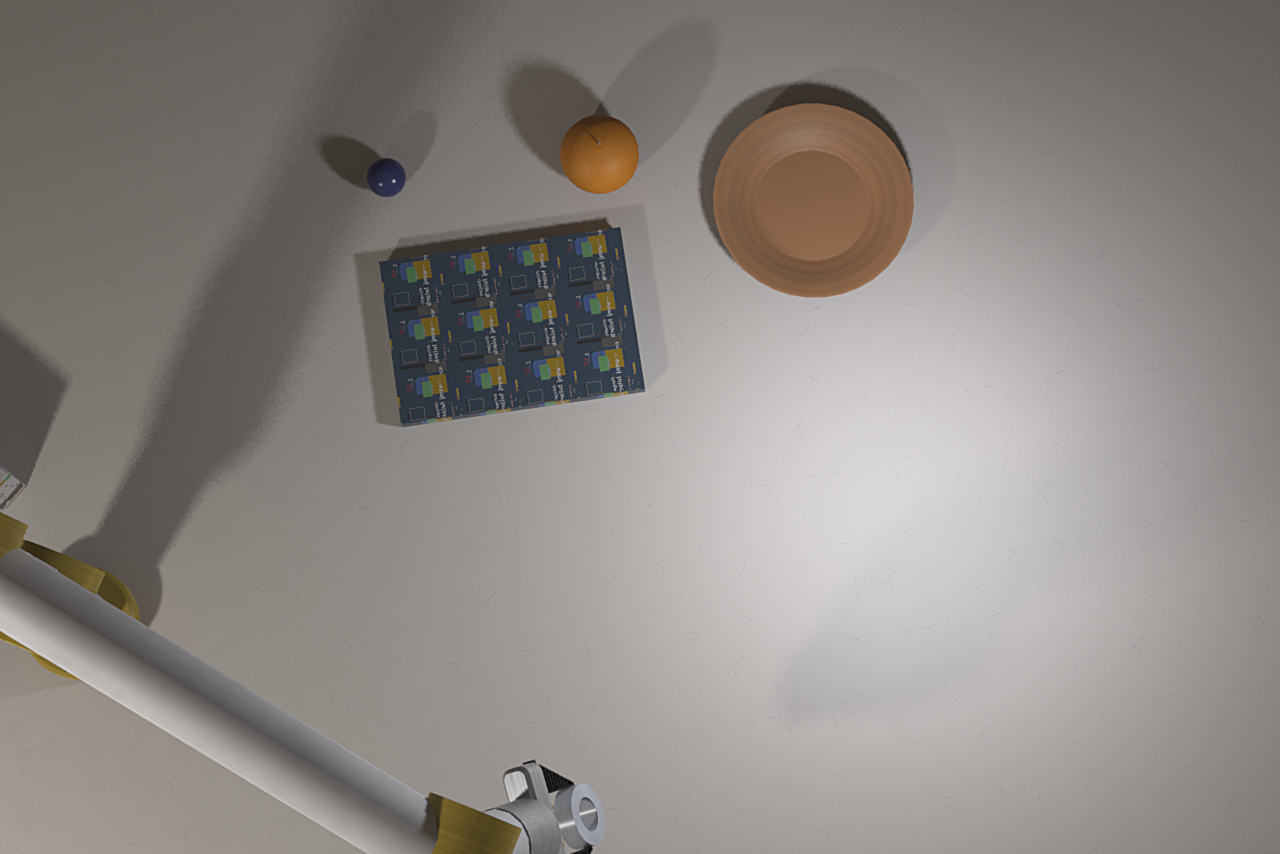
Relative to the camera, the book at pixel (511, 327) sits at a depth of two hundred sixty-seven centimetres.
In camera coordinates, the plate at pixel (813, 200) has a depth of two hundred seventy-one centimetres.
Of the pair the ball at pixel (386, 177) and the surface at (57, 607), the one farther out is the ball at pixel (386, 177).
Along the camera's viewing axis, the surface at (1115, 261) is two hundred seventy centimetres out.
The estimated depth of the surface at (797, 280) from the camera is two hundred sixty-eight centimetres.
